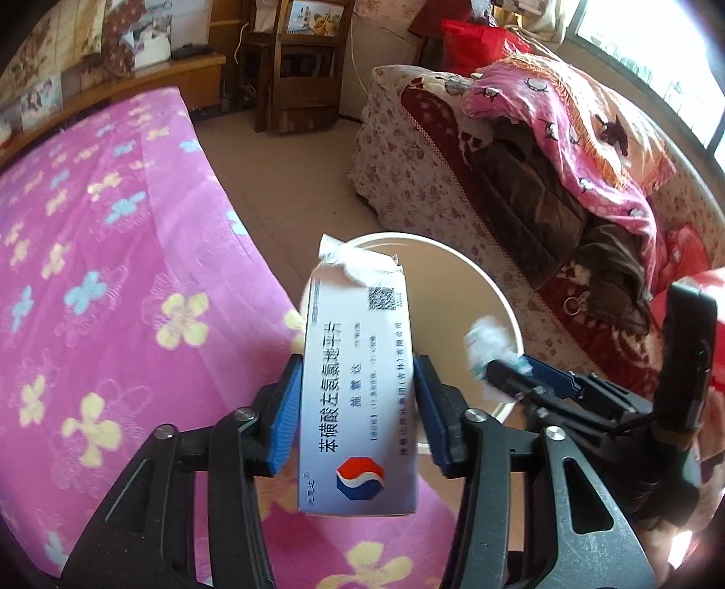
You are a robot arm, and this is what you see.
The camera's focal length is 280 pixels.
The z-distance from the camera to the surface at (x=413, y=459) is 89 millimetres.
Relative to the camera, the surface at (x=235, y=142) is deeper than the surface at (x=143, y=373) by 915 millimetres.
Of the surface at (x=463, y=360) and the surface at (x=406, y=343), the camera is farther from the surface at (x=463, y=360).
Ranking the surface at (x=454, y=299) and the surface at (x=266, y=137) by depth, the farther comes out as the surface at (x=266, y=137).
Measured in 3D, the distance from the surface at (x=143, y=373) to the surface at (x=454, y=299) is 380 millimetres.
